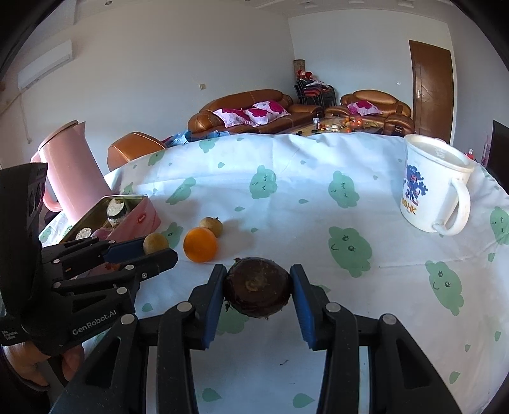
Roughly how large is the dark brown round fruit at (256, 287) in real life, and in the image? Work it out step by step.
Actual span: about 3.7 cm
Edges: (225, 277), (289, 298)
Span in pixels = sqrt((289 - 225)^2 + (298 - 277)^2) = 67 px
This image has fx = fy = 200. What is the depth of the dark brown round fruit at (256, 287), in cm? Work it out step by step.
Depth = focal length * actual span / span in pixels = 200 * 3.7 / 67 = 11.0 cm
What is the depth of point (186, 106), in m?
2.278
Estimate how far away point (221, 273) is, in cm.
10.9
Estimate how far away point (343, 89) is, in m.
3.066
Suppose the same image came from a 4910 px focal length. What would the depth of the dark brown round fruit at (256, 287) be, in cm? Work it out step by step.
Depth = focal length * actual span / span in pixels = 4910 * 3.7 / 67 = 271.1 cm
